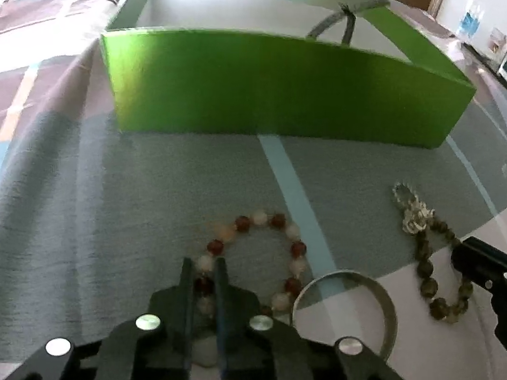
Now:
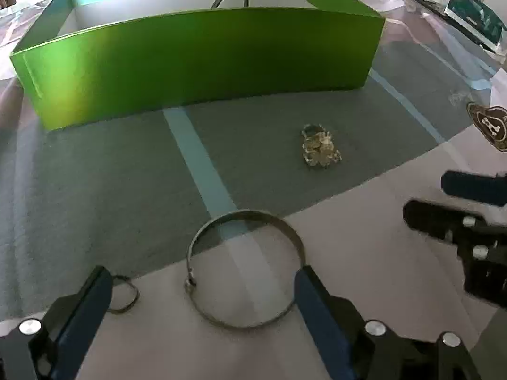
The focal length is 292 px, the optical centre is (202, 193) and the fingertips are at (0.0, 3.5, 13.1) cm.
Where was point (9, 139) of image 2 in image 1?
[69, 129]
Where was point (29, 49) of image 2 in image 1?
[121, 32]
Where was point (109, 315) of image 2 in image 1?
[197, 370]
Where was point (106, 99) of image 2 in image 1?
[194, 110]
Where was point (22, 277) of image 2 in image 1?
[85, 310]
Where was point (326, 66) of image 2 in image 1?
[414, 123]
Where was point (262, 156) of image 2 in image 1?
[359, 210]
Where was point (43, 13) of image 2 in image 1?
out of view
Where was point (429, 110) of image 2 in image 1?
[486, 179]
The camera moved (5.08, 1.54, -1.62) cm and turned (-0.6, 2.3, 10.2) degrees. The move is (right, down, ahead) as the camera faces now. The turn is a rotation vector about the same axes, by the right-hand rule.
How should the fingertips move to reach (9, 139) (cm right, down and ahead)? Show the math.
Match in image 1: (69, 129)
Lens distortion: too large to triangulate
Estimated depth ≈ 19.6 cm
Right of the camera ≈ -15.7 cm
Down from the camera ≈ -4.4 cm
Offset = (right, down, depth) - fingertips = (-15.7, -4.4, 19.6) - (0.0, 3.5, 13.1) = (-15.7, -7.9, 6.5) cm
Between the fingers? no
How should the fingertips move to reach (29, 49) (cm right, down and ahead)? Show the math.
Match in image 1: (121, 32)
Lens distortion: too large to triangulate
Estimated depth ≈ 14.0 cm
Right of the camera ≈ -10.6 cm
Down from the camera ≈ -8.9 cm
Offset = (right, down, depth) - fingertips = (-10.6, -8.9, 14.0) - (0.0, 3.5, 13.1) = (-10.6, -12.4, 0.9) cm
Between the fingers? no
